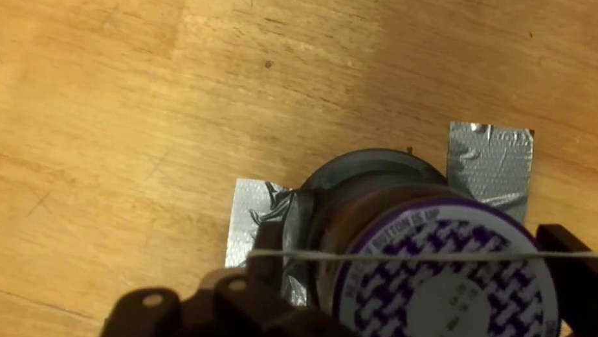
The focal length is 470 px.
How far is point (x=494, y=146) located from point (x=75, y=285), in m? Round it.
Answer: Approximately 0.25 metres
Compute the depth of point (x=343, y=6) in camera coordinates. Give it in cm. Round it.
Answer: Approximately 27 centimetres
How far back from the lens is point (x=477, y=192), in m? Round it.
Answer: Approximately 0.27 metres
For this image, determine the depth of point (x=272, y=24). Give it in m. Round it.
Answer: Approximately 0.27 metres
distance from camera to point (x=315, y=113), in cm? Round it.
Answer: Approximately 27 centimetres
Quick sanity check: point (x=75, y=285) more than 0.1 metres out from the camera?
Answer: Yes
